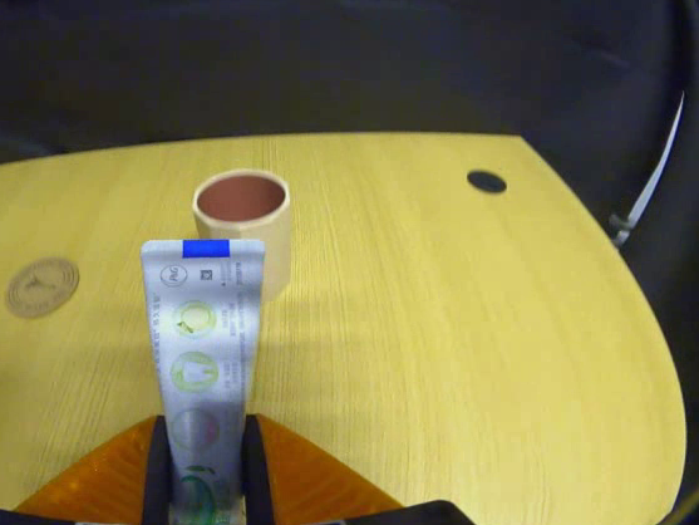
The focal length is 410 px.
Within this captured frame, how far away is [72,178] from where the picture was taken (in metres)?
0.494

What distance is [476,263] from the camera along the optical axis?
41.7cm

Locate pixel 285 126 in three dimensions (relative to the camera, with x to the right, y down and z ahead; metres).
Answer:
(-0.084, -0.226, 0.559)

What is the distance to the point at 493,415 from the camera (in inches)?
11.39

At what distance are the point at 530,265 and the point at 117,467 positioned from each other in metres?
0.432

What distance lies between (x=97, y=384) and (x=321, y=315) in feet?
0.665

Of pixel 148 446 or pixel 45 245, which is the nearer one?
pixel 148 446

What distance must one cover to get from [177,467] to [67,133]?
0.610 meters

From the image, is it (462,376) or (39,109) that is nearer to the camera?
(462,376)

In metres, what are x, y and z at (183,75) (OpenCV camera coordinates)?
(-0.198, -0.279, 0.441)

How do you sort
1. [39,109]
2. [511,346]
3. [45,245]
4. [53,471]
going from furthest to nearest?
[39,109] → [45,245] → [511,346] → [53,471]

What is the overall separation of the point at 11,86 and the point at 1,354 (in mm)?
429

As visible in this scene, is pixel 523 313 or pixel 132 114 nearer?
pixel 523 313

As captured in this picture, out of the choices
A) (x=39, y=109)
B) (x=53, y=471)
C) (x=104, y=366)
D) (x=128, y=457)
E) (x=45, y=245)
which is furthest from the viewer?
(x=39, y=109)

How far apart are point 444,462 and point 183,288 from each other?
252mm

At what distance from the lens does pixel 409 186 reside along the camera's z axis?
20.29 inches

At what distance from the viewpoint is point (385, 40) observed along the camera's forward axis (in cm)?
45.1

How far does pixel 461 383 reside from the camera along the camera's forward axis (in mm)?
310

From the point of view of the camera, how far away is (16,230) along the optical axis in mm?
393

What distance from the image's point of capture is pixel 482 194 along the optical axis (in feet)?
1.692

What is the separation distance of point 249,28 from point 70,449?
0.527 m

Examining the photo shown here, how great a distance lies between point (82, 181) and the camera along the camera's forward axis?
1.609 feet

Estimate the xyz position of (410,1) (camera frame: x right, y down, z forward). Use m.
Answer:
(0.112, -0.350, 0.402)
